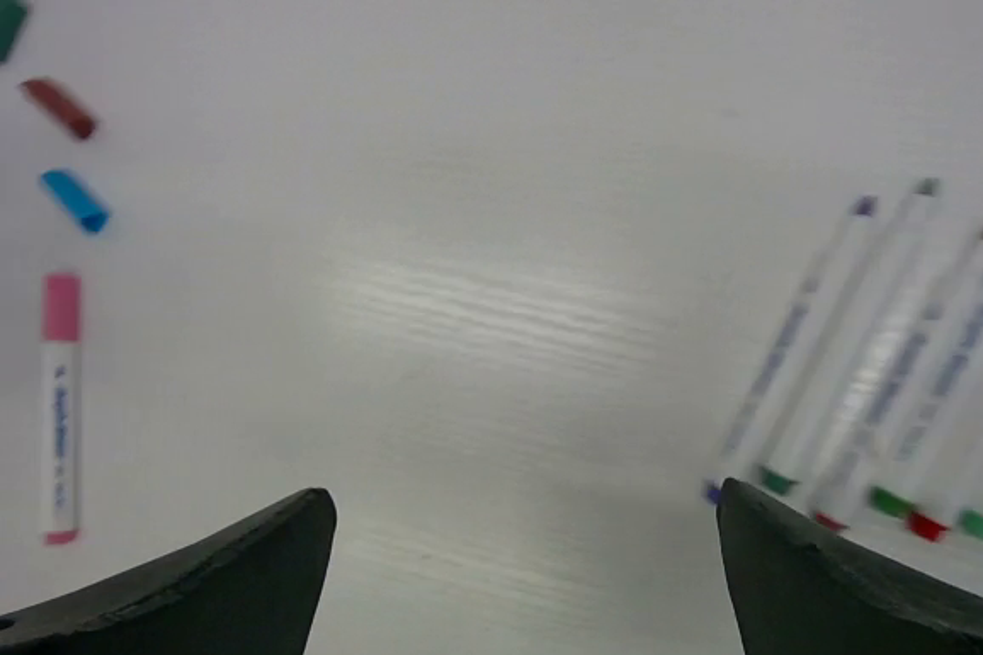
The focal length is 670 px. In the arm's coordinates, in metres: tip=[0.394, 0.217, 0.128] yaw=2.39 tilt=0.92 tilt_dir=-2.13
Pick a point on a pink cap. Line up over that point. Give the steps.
Pink cap: pixel (62, 284)
Spot straight below the gripper: (598, 470)
Gap right in the picture ≈ -0.235 m
Gap up in the picture ≈ 0.080 m
Picture right, in the arm's axes = (cos(yaw), sin(yaw)) = (cos(2.39), sin(2.39)) = (-0.731, 0.683)
Picture up, in the arm's axes = (-sin(yaw), cos(yaw)) = (-0.683, -0.731)
Move = gap right × picture right + gap up × picture up = -0.235 × (-0.731, 0.683) + 0.080 × (-0.683, -0.731) = (0.117, -0.219) m
Goal = tip + move = (0.394, 0.217) + (0.117, -0.219) = (0.511, -0.002) m
Distance to move = √(0.117² + (-0.219)²) = 0.248 m
Lined up before the move (within 0.02 m)? 0.248 ≥ 0.02, so no
